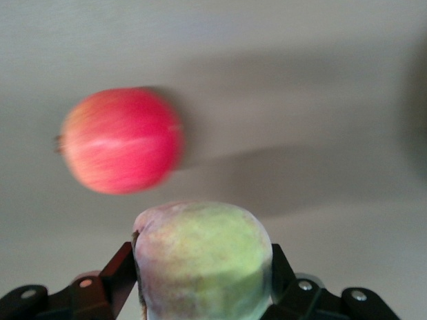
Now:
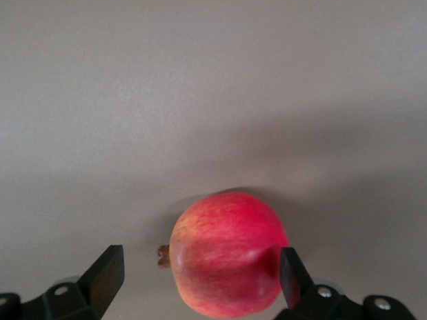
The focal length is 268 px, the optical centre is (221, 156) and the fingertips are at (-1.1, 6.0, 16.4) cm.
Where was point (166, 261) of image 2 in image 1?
[61, 147]
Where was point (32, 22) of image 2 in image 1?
out of view
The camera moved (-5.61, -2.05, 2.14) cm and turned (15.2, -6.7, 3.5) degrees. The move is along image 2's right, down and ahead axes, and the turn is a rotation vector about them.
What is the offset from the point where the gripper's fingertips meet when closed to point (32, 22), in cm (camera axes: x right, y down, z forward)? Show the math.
Match in image 1: out of view, so can't triangulate
Depth by eye ≈ 20.0 cm
Right of the camera ≈ -14.3 cm
Down from the camera ≈ -10.1 cm
Offset = (right, down, depth) - fingertips = (-14.3, -10.1, 20.0) - (-1.1, 6.0, 16.4) = (-13.2, -16.1, 3.6) cm
Between the fingers? no
